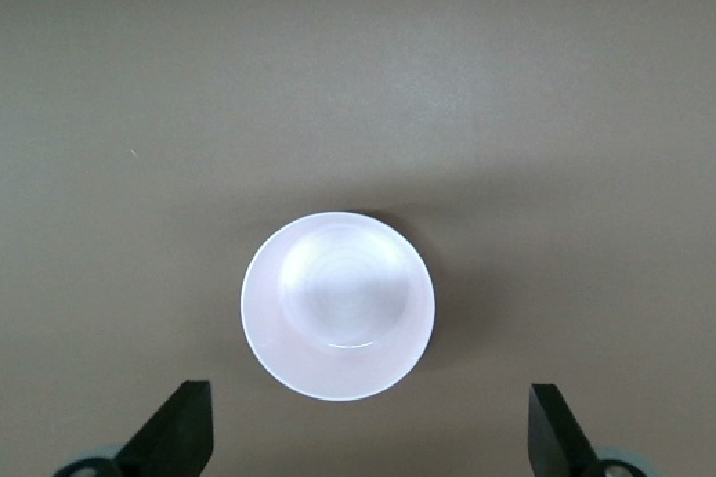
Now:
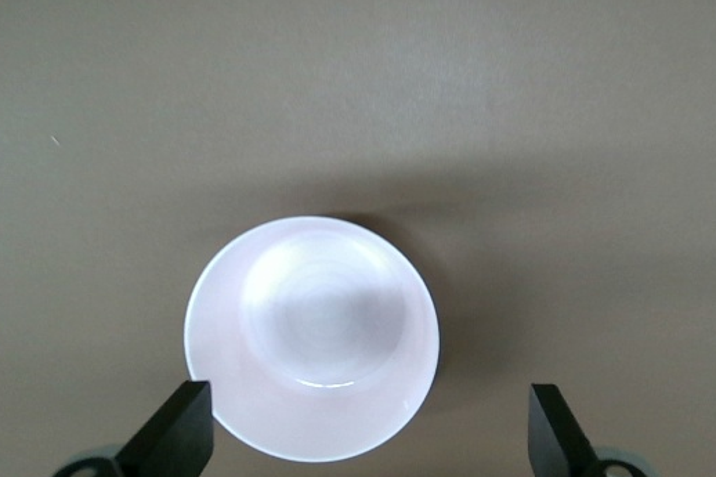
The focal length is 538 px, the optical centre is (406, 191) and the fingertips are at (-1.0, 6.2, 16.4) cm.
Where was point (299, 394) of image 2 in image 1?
[325, 353]
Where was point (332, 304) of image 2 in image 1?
[351, 282]
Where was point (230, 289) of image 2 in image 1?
[271, 272]
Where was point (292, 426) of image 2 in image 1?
[319, 376]
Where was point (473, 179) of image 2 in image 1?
[464, 183]
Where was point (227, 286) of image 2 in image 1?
[269, 269]
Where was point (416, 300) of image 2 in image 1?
[418, 279]
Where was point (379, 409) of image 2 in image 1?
[386, 363]
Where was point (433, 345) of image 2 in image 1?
[430, 315]
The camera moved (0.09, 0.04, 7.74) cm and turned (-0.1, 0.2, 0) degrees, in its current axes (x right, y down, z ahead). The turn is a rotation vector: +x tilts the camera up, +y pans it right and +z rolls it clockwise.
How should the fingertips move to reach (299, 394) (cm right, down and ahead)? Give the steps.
Same point in image 1: (325, 353)
Lens distortion: small
Corrected for the turn = (325, 353) rotated by (0.1, -0.2, 0) degrees = (323, 352)
Disparity in y = 352 − 394 = -42 px
Pixels from centre = 352 − 191 = 161 px
Depth = (focal length × move down − pixels from centre × move ahead) / disparity = (538 × 0.04 − 161 × 7.74) / (-42) = (21.52 − 1246.14) / (-42) = -1224.62 / (-42) = 29.2 cm
Right of the camera ≈ -5.9 cm
Down from the camera ≈ 11.2 cm
From the fingertips = (right, down, depth) − fingertips = (-5.9, 11.2, 29.2) − (-1.0, 6.2, 16.4) = (-4.9, 5.0, 12.8) cm
Would closing now pinch that exact spot? no
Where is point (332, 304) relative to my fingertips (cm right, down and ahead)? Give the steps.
Same point in image 1: (351, 282)
Lens distortion: small
Corrected for the turn = (351, 282) rotated by (0.1, -0.2, 0) degrees = (349, 281)
Disparity in y = 281 − 304 = -23 px
Pixels from centre = 281 − 191 = 90 px
Depth = (focal length × move down − pixels from centre × move ahead) / disparity = (538 × 0.04 − 90 × 7.74) / (-23) = (21.52 − 696.6) / (-23) = -675.08 / (-23) = 29.4 cm
Right of the camera = (x − centre x) × depth / focal length = (332 − 406) × 29.4 / 538 = -4.0 cm
Down from the camera = (y − centre y) × depth / focal length = (304 − 191) × 29.4 / 538 = 6.2 cm
From the fingertips = (right, down, depth) − fingertips = (-4.0, 6.2, 29.4) − (-1.0, 6.2, 16.4) = (-3.0, 0.0, 13.0) cm
Would closing now pinch that exact spot? no
